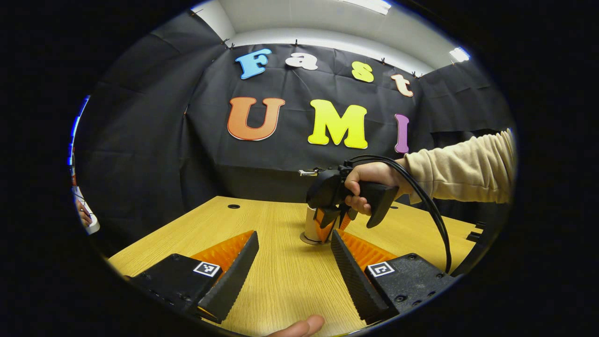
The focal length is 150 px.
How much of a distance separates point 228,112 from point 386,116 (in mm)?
959

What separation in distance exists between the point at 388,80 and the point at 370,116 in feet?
1.66

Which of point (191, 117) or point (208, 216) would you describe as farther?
point (191, 117)

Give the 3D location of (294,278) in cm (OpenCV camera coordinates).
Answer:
(-0.5, 21.9, 20.6)

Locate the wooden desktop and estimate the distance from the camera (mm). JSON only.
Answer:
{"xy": [276, 275], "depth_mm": 208}

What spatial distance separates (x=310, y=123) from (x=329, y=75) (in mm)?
451

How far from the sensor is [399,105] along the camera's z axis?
2.602 feet

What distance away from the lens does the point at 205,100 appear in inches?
24.39

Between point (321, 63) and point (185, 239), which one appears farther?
point (321, 63)

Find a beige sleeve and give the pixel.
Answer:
(461, 171)

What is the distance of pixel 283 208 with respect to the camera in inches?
25.53

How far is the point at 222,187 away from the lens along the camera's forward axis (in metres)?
0.69

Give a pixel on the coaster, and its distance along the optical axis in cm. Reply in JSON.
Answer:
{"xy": [305, 240], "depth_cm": 35.8}

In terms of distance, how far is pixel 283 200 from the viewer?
0.75m

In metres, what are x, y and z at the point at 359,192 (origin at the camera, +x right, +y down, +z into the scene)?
(0.106, 0.040, 0.241)

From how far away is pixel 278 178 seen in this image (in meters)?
0.73

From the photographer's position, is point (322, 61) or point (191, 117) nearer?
point (191, 117)

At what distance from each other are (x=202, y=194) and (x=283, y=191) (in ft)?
1.39

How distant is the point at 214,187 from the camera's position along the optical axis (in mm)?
677

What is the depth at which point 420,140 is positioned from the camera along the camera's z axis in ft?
2.56
